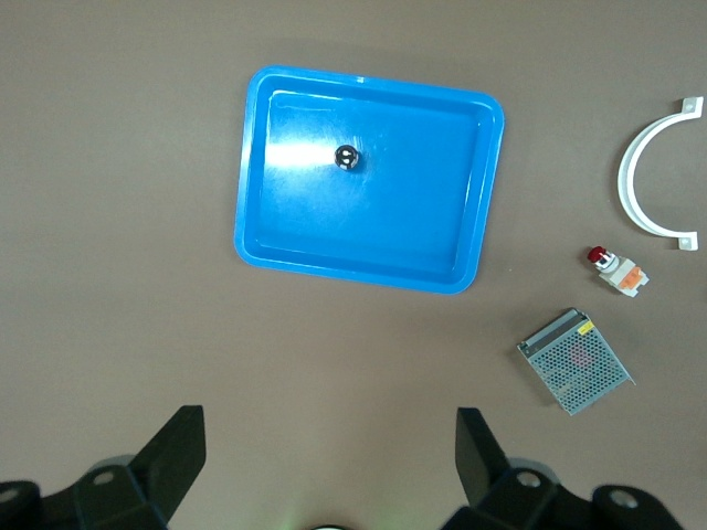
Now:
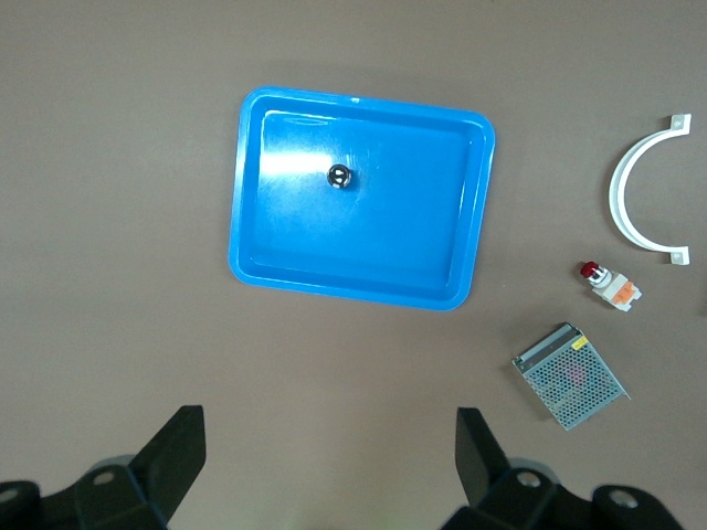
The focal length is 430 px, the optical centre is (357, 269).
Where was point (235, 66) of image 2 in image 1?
[242, 45]
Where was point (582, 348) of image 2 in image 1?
[588, 333]
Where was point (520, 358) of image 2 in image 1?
[526, 343]
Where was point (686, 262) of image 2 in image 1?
[694, 247]
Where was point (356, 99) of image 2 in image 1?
[364, 79]
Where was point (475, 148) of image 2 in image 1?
[484, 130]
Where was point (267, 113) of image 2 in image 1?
[274, 93]
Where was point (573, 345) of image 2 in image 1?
[579, 329]
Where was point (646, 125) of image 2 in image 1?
[657, 108]
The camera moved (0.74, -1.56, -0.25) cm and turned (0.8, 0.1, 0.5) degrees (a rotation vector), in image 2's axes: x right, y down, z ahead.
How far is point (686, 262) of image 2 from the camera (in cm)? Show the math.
In image 1: (694, 247)
Lens distortion: small
With the camera's turn undone = (694, 247) rotated by (-0.8, -0.1, -0.5) degrees = (692, 250)
Shift in y = 250 - 262 = -12 px
Pixels from centre = 250 - 269 = -19 px
Depth = (focal length × move down - pixels from centre × move ahead) / shift = (430 × (-1.56) - (-19) × (-0.25)) / (-12) = (-670.8 - 4.75) / (-12) = -675.55 / (-12) = 56.3 cm
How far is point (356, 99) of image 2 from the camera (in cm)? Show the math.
In image 1: (364, 79)
Lens distortion: small
With the camera's turn undone = (364, 79) rotated by (-0.8, -0.1, -0.5) degrees = (362, 86)
Shift in y = 86 - 99 = -13 px
Pixels from centre = 86 - 269 = -183 px
Depth = (focal length × move down - pixels from centre × move ahead) / shift = (430 × (-1.56) - (-183) × (-0.25)) / (-13) = (-670.8 - 45.75) / (-13) = -716.55 / (-13) = 55.1 cm
